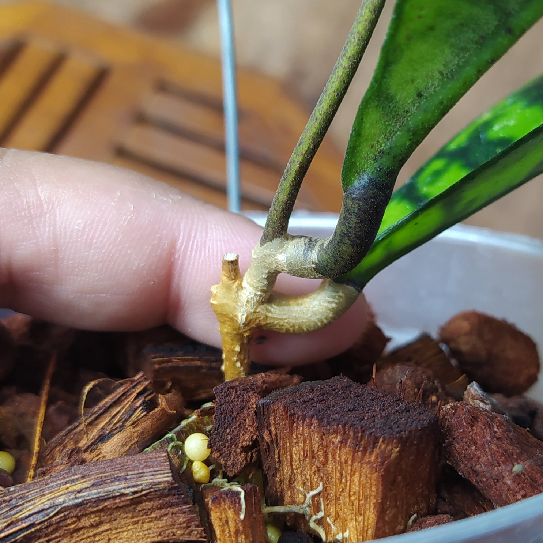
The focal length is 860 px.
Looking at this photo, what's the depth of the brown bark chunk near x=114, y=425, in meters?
0.090 meters

